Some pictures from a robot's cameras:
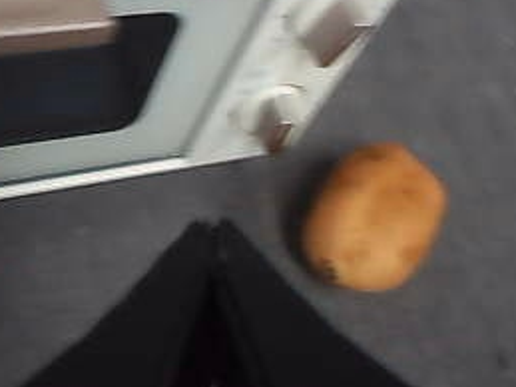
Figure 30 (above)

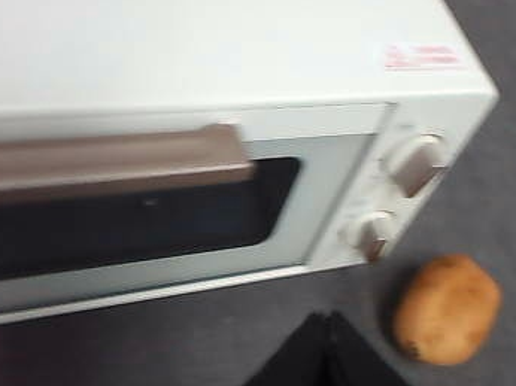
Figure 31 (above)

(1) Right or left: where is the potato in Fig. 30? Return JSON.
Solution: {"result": "right"}
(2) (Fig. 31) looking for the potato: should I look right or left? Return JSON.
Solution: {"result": "right"}
